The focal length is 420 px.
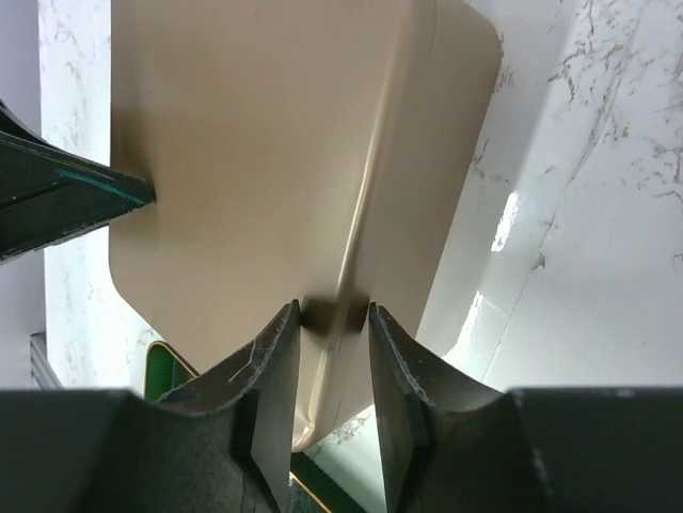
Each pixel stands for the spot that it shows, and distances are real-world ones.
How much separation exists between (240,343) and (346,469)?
11.6 centimetres

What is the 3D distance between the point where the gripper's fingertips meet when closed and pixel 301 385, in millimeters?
30

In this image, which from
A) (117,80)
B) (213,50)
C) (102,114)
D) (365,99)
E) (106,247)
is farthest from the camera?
(106,247)

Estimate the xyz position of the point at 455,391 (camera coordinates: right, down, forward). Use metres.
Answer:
(0.021, 0.024, 0.074)

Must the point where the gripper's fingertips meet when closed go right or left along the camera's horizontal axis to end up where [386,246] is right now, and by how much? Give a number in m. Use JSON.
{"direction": "right", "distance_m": 0.018}

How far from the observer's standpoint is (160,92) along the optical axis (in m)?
0.19

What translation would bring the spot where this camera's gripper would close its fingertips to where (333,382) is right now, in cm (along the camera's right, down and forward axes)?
(0.0, 2.5, 0.4)

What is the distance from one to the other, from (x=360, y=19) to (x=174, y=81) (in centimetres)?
10.5

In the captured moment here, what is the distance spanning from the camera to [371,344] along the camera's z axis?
0.438 ft

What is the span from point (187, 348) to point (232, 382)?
0.466ft

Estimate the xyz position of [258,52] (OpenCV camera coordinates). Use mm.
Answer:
(-29, -73, 148)

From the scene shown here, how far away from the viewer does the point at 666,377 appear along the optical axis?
0.451 ft

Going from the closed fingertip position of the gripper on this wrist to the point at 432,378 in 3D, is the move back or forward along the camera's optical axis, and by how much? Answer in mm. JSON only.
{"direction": "back", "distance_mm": 67}

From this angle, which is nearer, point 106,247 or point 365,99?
point 365,99

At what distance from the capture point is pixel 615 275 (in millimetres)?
143

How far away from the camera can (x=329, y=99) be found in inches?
5.12

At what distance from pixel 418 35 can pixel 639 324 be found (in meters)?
0.12

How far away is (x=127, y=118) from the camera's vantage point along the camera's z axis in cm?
21.8

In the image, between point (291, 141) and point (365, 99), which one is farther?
point (291, 141)

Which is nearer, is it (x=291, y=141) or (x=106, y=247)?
(x=291, y=141)

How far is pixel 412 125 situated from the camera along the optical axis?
12.8 centimetres

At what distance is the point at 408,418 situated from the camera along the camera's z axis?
62 mm

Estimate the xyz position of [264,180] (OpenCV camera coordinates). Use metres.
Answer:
(-0.028, -0.029, 0.155)

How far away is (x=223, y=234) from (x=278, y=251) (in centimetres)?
3.5

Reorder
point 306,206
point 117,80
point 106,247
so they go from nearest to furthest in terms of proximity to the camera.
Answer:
point 306,206, point 117,80, point 106,247

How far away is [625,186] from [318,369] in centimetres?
12.2

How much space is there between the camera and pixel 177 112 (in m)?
0.19
